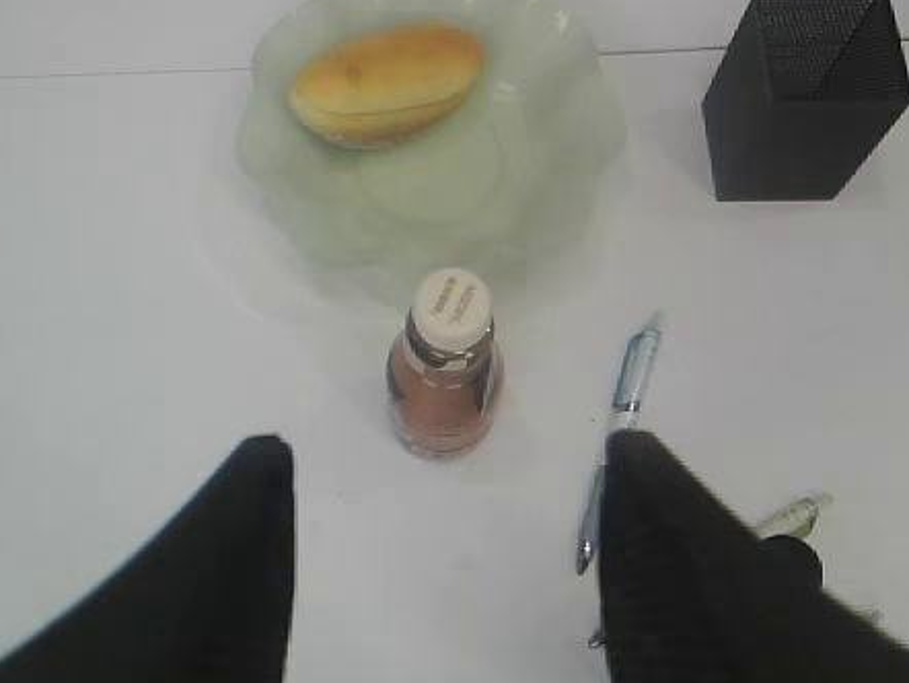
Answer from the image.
[request] Is the black pen holder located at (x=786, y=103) right of the gripper or left of it? Reply in plain English.
[reply] From the hand's current position, the black pen holder is to the right.
[request] what is distance of the black pen holder to the camera
Roughly is fine. Reply in plain English.
[reply] The z-distance from the camera to the black pen holder is 512 mm.
